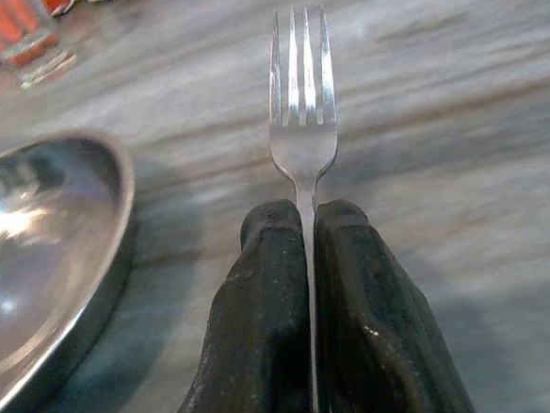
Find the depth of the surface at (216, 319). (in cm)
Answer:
It's 6.3 centimeters away.
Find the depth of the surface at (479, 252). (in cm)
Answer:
It's 10.3 centimeters away.
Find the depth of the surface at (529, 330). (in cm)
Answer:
It's 8.8 centimeters away.
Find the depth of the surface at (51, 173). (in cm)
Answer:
It's 17.0 centimeters away.
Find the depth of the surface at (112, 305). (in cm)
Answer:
It's 12.7 centimeters away.
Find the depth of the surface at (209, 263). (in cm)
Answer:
It's 13.1 centimeters away.
